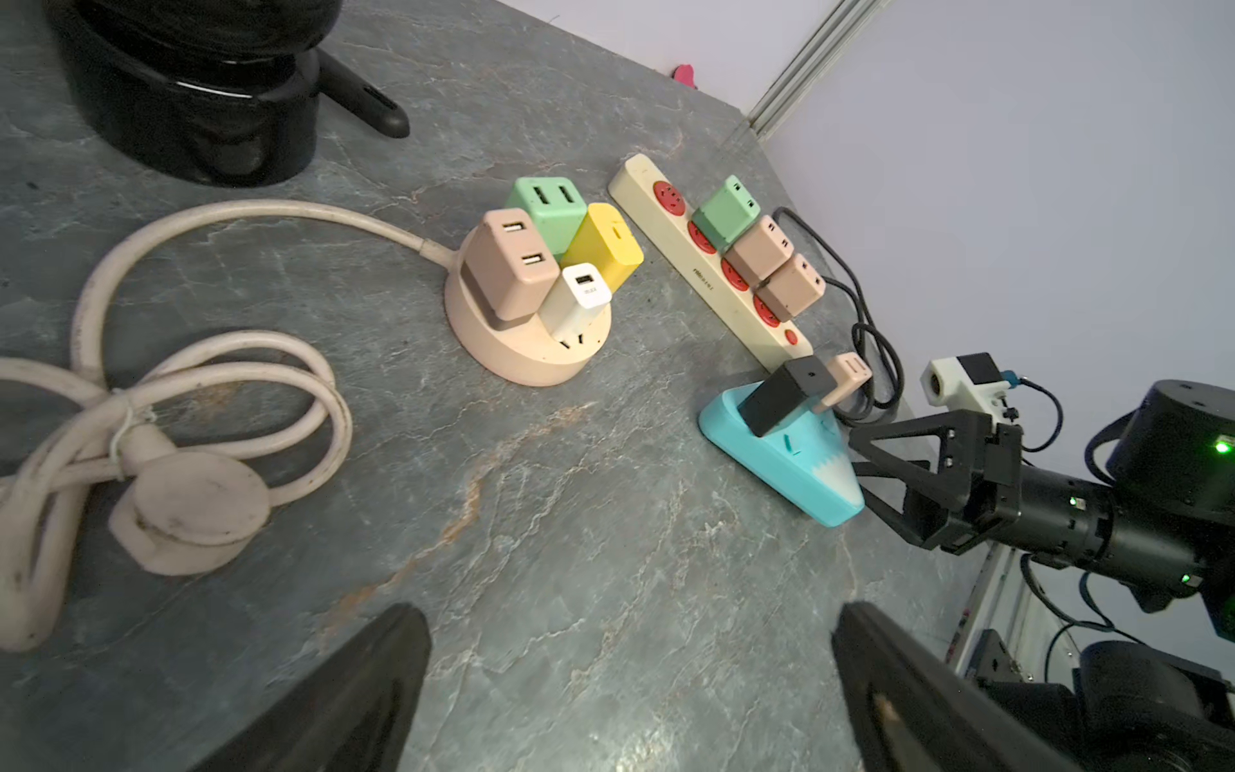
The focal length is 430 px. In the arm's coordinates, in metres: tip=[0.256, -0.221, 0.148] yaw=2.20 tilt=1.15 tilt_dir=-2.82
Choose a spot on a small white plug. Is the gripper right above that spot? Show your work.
Small white plug: at (581, 296)
Where the gripper would land: (454, 659)
Error right in the image ≈ 0.016 m
Error up in the image ≈ 0.153 m
Image right, in the arm's axes = (cos(yaw), sin(yaw)) = (cos(2.20), sin(2.20)) = (-0.589, 0.808)
Image up, in the arm's axes = (-sin(yaw), cos(yaw)) = (-0.808, -0.589)
Move = error right · image right + error up · image up = 0.016 · (-0.589, 0.808) + 0.153 · (-0.808, -0.589) = (-0.133, -0.077) m
New position = tip + move = (0.256, -0.221) + (-0.133, -0.077) = (0.123, -0.298) m
Distance to move = √((-0.133)² + (-0.077)²) = 0.154 m
Lined up (within 0.02 m)? 0.154 ≥ 0.02, so no
